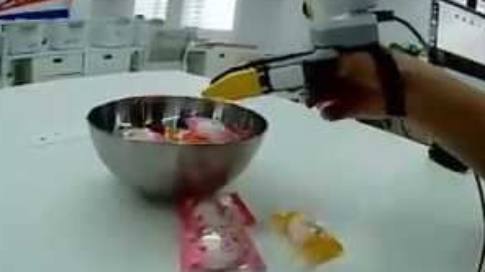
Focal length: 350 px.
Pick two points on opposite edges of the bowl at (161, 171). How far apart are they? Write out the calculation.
True size ≈ 15.8 cm
Opposite edges: (95, 148), (258, 148)
Size in the image = 258 - 95 = 163 px
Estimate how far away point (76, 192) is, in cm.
35.7
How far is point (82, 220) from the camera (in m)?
0.311
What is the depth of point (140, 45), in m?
2.499
